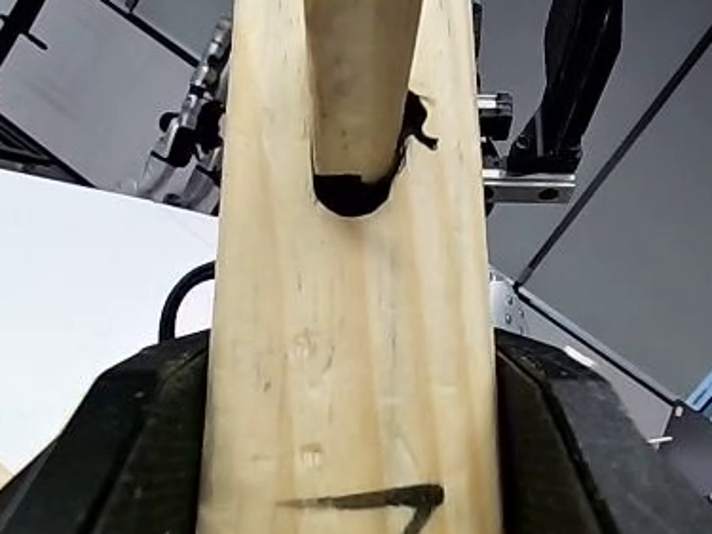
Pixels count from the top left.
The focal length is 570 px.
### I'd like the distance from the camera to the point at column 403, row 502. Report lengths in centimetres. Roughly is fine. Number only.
7

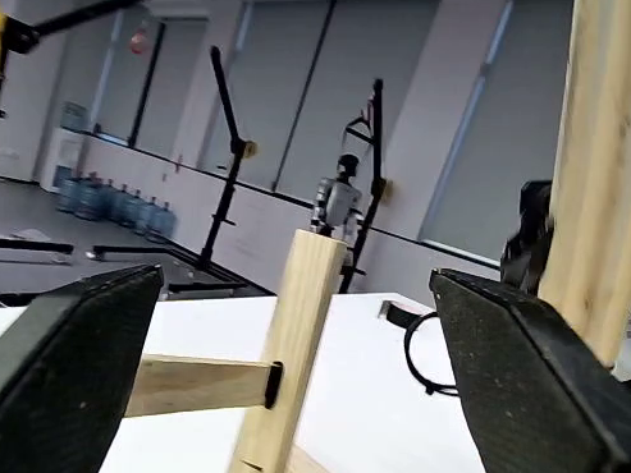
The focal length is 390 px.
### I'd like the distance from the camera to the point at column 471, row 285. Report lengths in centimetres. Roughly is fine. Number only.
8

